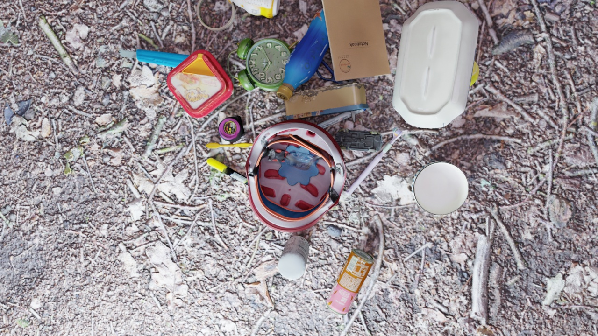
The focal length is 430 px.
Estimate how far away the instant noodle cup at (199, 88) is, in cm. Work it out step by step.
Edge pixels: (182, 60), (217, 107)
Real size across the line of sight ~ 12.5 cm
Size in pixels = sqrt((217 - 182)**2 + (107 - 60)**2) = 59 px
Distance = focal length * real size / size in pixels = 430 * 12.5 / 59 = 91.1 cm
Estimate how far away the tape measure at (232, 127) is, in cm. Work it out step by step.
Edge pixels: (232, 116), (232, 142)
Real size across the line of sight ~ 5.9 cm
Size in pixels = 142 - 116 = 26 px
Distance = focal length * real size / size in pixels = 430 * 5.9 / 26 = 97.6 cm
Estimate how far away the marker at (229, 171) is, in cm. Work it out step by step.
Edge pixels: (206, 159), (247, 182)
Real size across the line of sight ~ 10.9 cm
Size in pixels = sqrt((247 - 206)**2 + (182 - 159)**2) = 47 px
Distance = focal length * real size / size in pixels = 430 * 10.9 / 47 = 99.7 cm
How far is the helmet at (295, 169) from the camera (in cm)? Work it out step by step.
Edge pixels: (295, 120), (295, 232)
Real size across the line of sight ~ 24.3 cm
Size in pixels = 232 - 120 = 112 px
Distance = focal length * real size / size in pixels = 430 * 24.3 / 112 = 93.3 cm
